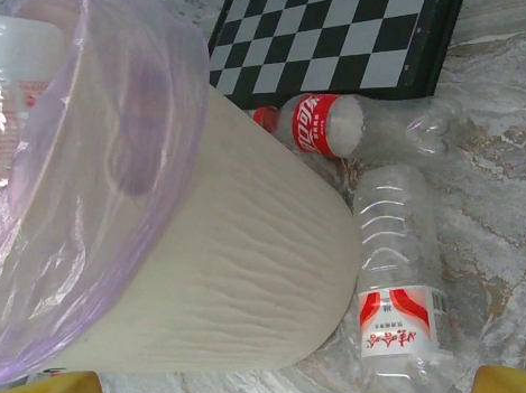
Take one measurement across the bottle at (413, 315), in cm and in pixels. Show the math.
Real size ≈ 6.3 cm
Edges: (360, 320), (446, 312)
Size in the image = √((446 − 360)² + (320 − 312)²) = 86 px
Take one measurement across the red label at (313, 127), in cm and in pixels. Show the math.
Real size ≈ 5.8 cm
Edges: (311, 152), (316, 94)
Size in the image = √((316 − 311)² + (152 − 94)²) = 58 px
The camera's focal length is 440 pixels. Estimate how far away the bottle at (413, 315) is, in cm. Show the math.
Distance from the camera = focal length × real size / size in the image = 440 × 6.3 / 86 = 32.2 cm
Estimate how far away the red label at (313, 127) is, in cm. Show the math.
Distance from the camera = focal length × real size / size in the image = 440 × 5.8 / 58 = 44.0 cm
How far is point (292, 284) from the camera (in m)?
0.336
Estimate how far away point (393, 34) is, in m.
0.429
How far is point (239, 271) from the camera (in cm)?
29.0
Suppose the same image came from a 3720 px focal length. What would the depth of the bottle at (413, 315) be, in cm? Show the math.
Distance from the camera = focal length × real size / size in the image = 3720 × 6.3 / 86 = 272.5 cm
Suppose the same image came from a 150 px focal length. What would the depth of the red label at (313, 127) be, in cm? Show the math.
Distance from the camera = focal length × real size / size in the image = 150 × 5.8 / 58 = 15.0 cm
